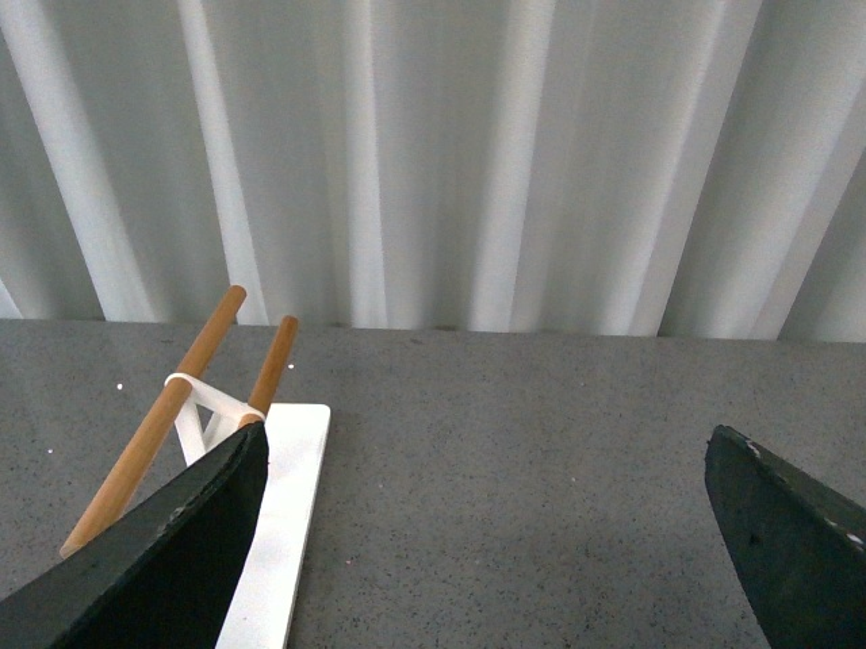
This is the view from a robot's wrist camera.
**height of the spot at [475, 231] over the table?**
4.9 in

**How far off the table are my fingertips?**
10.7 in

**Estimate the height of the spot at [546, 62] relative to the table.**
12.0 in

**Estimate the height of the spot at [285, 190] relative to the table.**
6.5 in

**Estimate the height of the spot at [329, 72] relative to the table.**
11.2 in

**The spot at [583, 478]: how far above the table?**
0.0 in

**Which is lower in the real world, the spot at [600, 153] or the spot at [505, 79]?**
the spot at [600, 153]

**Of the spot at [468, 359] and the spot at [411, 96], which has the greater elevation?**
the spot at [411, 96]

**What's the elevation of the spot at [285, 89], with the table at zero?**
10.6 in

